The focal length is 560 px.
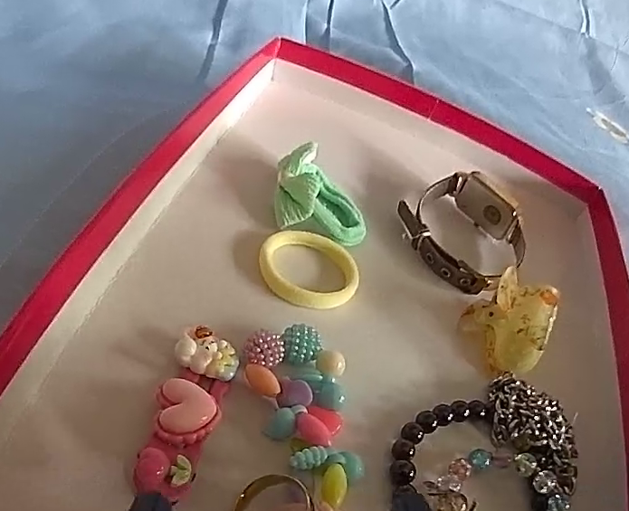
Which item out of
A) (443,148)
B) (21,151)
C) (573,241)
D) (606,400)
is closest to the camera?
(606,400)

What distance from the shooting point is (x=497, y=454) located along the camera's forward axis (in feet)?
0.578

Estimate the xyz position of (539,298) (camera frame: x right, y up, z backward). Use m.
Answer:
(0.090, -0.014, -0.211)

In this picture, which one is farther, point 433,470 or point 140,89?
point 140,89

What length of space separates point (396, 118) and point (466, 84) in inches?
4.21

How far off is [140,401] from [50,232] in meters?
0.081

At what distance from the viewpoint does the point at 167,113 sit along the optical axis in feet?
0.911

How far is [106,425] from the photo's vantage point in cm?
14.4

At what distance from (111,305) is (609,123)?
43.4 cm

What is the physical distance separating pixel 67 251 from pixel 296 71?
0.659ft

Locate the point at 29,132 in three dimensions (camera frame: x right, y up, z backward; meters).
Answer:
(-0.138, 0.067, -0.247)

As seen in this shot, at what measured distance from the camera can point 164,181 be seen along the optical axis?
20.9cm

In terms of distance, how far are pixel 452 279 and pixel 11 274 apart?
0.173 meters

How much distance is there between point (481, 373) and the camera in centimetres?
20.2

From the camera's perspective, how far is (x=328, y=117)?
30.2cm

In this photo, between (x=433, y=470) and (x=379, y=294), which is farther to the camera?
(x=379, y=294)

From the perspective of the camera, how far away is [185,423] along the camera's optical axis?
5.56 inches

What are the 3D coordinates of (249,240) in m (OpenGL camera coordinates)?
(-0.025, 0.006, -0.216)

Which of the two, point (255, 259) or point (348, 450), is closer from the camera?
point (348, 450)

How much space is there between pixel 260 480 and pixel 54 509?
5.8cm

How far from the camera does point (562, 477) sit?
0.176 meters

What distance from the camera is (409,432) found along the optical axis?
17.0cm

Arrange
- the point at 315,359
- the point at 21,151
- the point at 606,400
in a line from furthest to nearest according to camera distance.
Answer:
the point at 21,151, the point at 606,400, the point at 315,359
